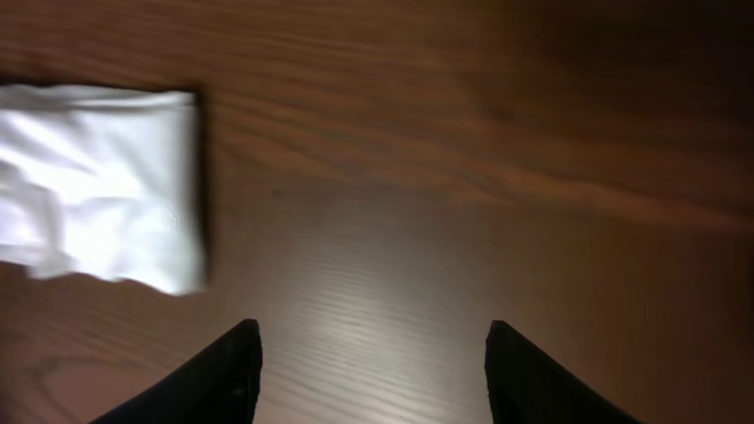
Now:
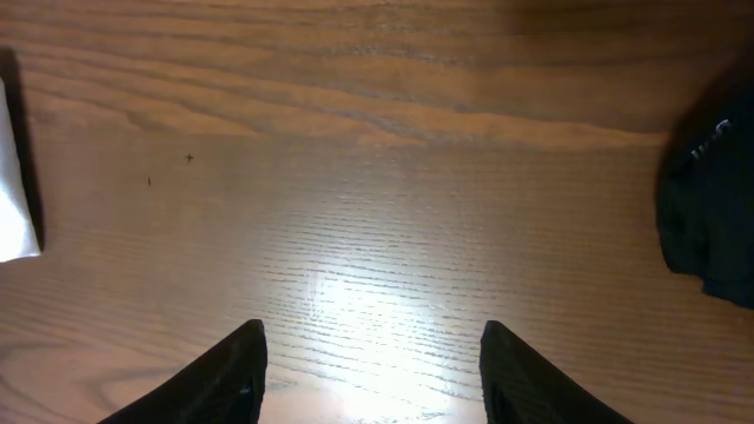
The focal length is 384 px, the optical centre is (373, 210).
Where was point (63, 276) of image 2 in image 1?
[128, 293]
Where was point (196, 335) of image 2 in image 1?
hidden
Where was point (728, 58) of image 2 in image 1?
out of view
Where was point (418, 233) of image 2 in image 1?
[501, 293]
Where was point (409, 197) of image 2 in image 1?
[495, 255]
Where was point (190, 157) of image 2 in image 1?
[277, 192]
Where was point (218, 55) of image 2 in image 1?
[321, 101]
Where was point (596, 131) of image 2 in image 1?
[695, 211]
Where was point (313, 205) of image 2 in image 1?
[396, 253]
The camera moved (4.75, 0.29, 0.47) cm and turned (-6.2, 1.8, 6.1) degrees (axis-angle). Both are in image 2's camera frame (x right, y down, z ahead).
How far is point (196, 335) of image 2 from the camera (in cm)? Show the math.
In image 1: hidden, so can't triangulate
Depth by eye ≈ 28.9 cm
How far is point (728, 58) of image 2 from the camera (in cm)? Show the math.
In image 1: out of view, so can't triangulate
Depth by eye ≈ 19.2 cm
